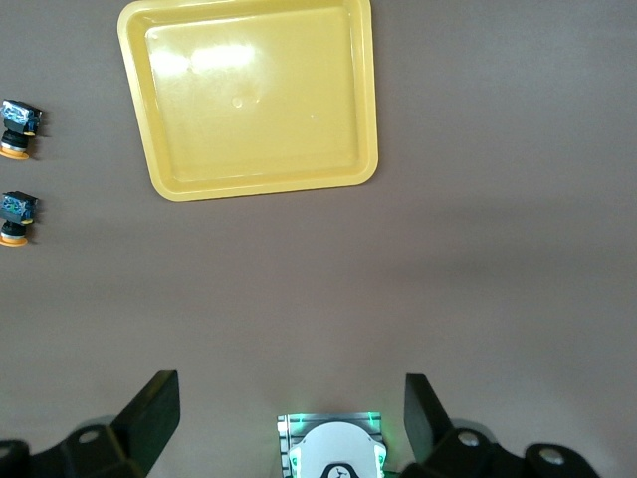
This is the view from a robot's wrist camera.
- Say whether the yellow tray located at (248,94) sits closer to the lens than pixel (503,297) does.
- yes
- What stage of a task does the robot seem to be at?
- Possibly getting ready to pick something up
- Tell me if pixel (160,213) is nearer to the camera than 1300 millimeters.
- yes
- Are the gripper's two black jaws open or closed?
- The gripper is open, with its jaws spread well apart.
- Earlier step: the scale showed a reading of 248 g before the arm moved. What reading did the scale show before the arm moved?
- The scale showed 248 g.
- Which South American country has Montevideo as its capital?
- Uruguay
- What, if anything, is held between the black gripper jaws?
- Nothing
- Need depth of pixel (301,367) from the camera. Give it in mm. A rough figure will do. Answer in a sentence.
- The distance between the lens and pixel (301,367) is 696 millimeters.
